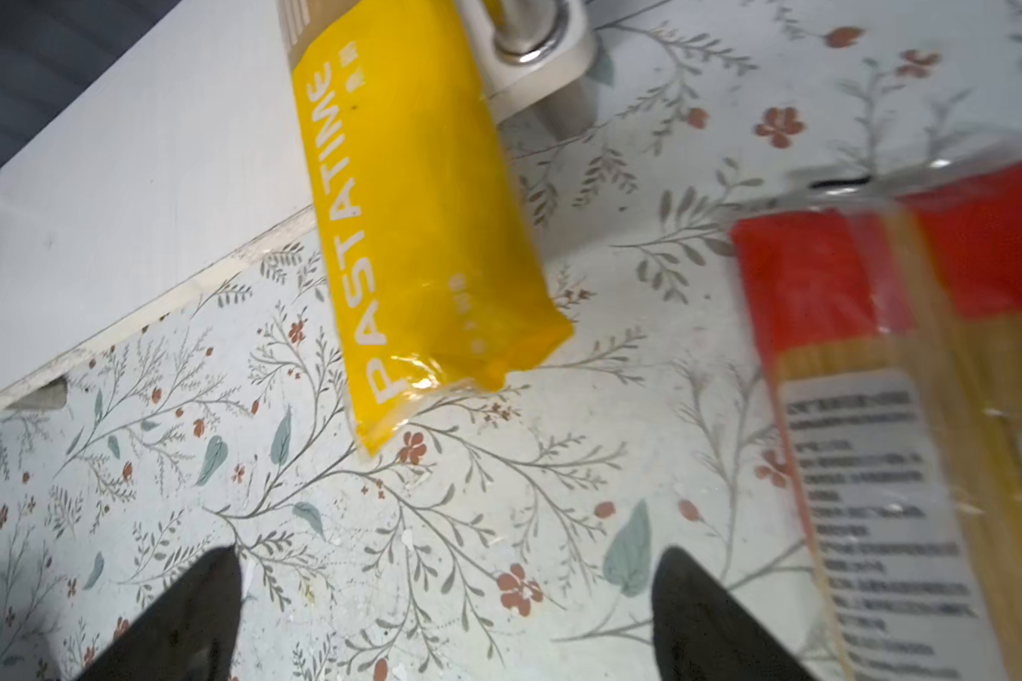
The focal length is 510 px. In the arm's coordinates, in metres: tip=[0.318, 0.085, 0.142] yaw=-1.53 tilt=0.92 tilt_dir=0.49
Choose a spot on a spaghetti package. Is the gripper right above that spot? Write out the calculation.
Spaghetti package: at (448, 317)
Going straight down, the gripper lands at: (601, 521)
Error right in the image ≈ -0.019 m
Error up in the image ≈ 0.059 m
Image right, in the arm's axes = (cos(yaw), sin(yaw)) = (cos(-1.53), sin(-1.53)) = (0.041, -0.999)
Image up, in the arm's axes = (-sin(yaw), cos(yaw)) = (0.999, 0.041)
Move = error right * image right + error up * image up = -0.019 * (0.041, -0.999) + 0.059 * (0.999, 0.041) = (0.058, 0.021) m
New position = tip + move = (0.318, 0.085) + (0.058, 0.021) = (0.376, 0.106) m
Distance to move = sqrt(0.058^2 + 0.021^2) = 0.062 m
Lined up (within 0.02 m)? 0.062 >= 0.02, so no
